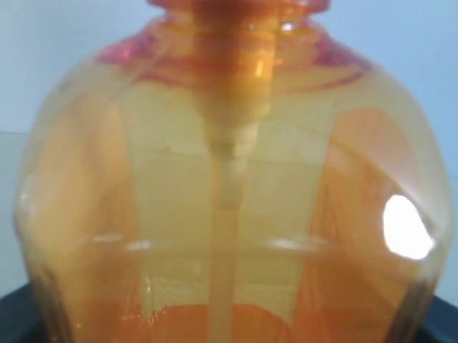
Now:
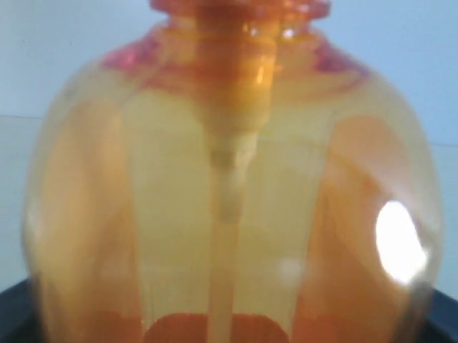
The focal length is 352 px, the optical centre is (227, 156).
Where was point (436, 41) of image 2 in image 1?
[431, 75]
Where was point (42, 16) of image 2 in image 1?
[62, 45]
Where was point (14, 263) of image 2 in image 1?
[24, 276]
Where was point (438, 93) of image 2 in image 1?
[435, 124]
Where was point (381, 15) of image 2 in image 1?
[377, 50]
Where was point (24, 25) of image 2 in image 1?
[45, 52]
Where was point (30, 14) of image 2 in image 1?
[51, 43]
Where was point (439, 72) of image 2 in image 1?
[436, 104]
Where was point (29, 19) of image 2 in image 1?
[50, 47]
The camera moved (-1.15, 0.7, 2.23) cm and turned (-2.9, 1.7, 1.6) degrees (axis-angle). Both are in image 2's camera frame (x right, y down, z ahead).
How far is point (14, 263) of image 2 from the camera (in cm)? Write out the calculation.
Same point in image 1: (24, 276)
Lens distortion: small
Corrected for the turn = (24, 276) rotated by (2.9, -1.7, -1.6) degrees = (17, 264)
Parallax in x = 17 - 14 = 3 px, too small to triangulate
Depth by eye ≈ 30.9 cm
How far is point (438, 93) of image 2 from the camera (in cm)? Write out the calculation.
Same point in image 1: (435, 124)
Lens distortion: small
Corrected for the turn = (435, 124) rotated by (2.9, -1.7, -1.6) degrees = (421, 101)
Parallax in x = 421 - 438 = -17 px
Pixels from centre = 421 - 227 = 194 px
Depth = (focal length × move right - pixels from centre × move ahead) / parallax = (352 × (-1.15) - 194 × 2.23) / (-17) = (-404.8 - 432.62) / (-17) = -837.42 / (-17) = 49.3 cm
